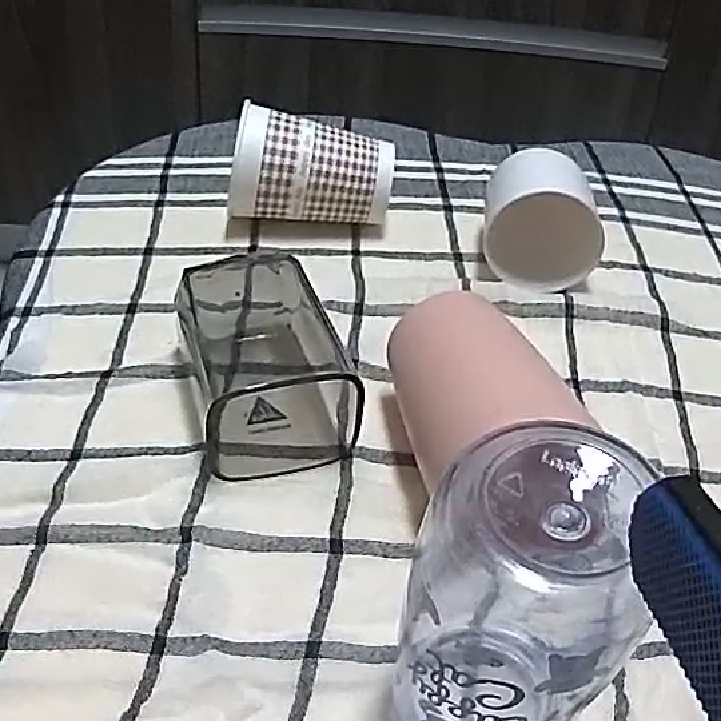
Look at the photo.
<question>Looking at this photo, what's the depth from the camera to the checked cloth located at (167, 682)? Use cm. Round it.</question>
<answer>I'd estimate 27 centimetres.</answer>
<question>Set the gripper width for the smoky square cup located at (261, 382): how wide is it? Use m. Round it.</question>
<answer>Close to 0.06 metres.</answer>
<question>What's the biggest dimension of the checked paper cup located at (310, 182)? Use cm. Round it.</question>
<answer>Estimated 9 centimetres.</answer>
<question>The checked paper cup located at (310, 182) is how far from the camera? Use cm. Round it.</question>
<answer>Maybe 47 centimetres.</answer>
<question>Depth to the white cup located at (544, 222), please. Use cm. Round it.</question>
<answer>About 43 centimetres from the camera.</answer>
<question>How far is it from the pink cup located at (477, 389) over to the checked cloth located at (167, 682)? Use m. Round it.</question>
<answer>Roughly 0.16 metres.</answer>
